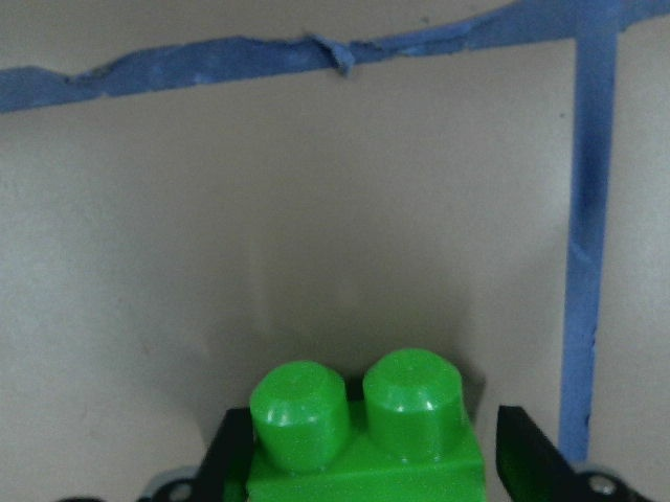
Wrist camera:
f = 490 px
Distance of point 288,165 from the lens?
I'd say 0.129 m.
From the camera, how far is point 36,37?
I'd say 0.118 m.
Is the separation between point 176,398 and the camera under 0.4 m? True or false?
True
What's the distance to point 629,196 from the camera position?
Estimated at 0.130 m.
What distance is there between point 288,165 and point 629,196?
Roughly 0.092 m in a straight line.
